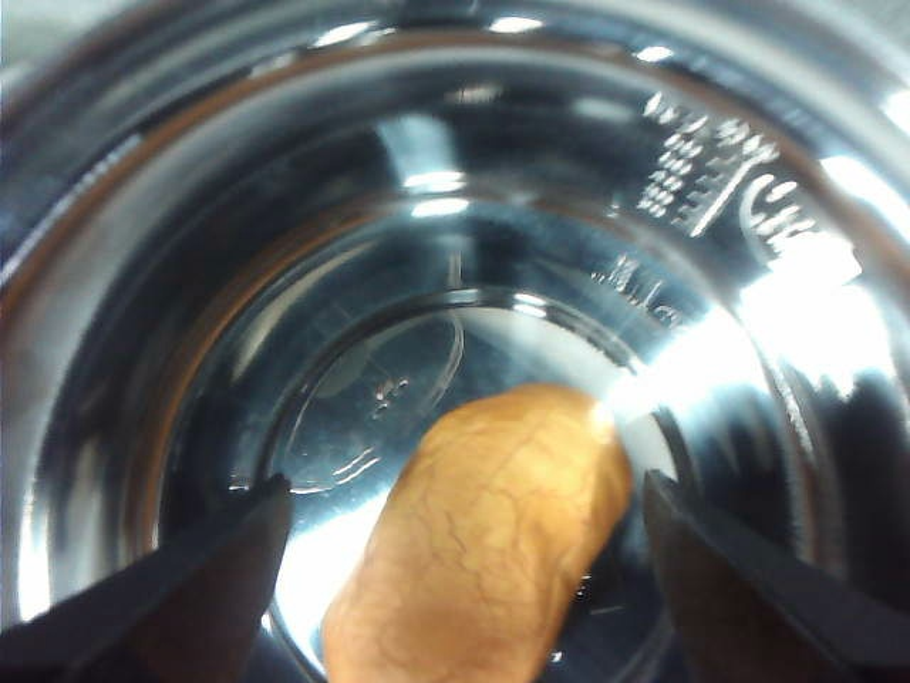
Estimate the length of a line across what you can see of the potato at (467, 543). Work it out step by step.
Physical size ≈ 4.3 cm
Endpoints: (387, 501), (572, 598)
Apparent size = sqrt((572 - 387)^2 + (598 - 501)^2) = 209 px
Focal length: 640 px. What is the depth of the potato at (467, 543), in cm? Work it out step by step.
Distance from the camera = focal length * physical size / apparent size = 640 * 4.3 / 209 = 13.2 cm
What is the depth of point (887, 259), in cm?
12.1
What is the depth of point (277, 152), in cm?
15.5
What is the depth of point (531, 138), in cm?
15.7
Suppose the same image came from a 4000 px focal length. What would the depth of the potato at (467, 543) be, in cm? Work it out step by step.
Distance from the camera = focal length * physical size / apparent size = 4000 * 4.3 / 209 = 82.3 cm
